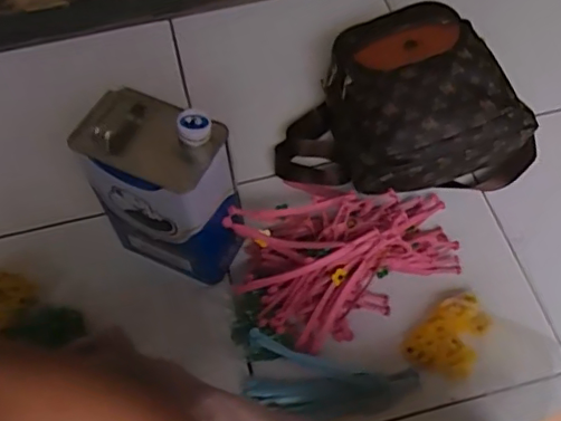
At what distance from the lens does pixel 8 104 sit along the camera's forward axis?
1.15m

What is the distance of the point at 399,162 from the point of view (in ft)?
2.75

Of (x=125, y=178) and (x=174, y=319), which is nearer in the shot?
(x=125, y=178)

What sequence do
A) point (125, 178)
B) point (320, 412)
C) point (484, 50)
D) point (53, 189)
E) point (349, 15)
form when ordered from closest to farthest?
point (125, 178)
point (320, 412)
point (484, 50)
point (349, 15)
point (53, 189)

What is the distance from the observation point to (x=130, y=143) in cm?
73.5

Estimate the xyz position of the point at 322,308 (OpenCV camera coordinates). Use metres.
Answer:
(0.053, 0.125, 0.793)

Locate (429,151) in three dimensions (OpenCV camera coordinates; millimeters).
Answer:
(198, -79, 828)

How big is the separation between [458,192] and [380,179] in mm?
135

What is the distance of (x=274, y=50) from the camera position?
3.853 ft

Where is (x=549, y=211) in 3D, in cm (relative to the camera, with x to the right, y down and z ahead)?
(38.8, 0.2, 89.8)

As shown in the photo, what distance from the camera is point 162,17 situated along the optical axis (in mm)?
1105

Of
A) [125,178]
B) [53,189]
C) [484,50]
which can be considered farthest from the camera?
[53,189]

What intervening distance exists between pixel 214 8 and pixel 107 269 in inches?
19.88

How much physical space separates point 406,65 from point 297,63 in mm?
364

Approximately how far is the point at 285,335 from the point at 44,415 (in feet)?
1.62

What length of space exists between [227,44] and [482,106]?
1.727 feet

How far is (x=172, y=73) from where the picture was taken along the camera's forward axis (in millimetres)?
1164

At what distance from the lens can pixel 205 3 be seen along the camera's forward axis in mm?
1111

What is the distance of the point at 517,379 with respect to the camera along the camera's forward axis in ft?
2.54

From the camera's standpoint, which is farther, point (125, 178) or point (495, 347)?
point (495, 347)

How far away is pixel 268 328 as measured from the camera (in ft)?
2.57

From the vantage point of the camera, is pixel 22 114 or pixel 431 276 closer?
pixel 431 276

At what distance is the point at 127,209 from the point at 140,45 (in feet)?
1.52
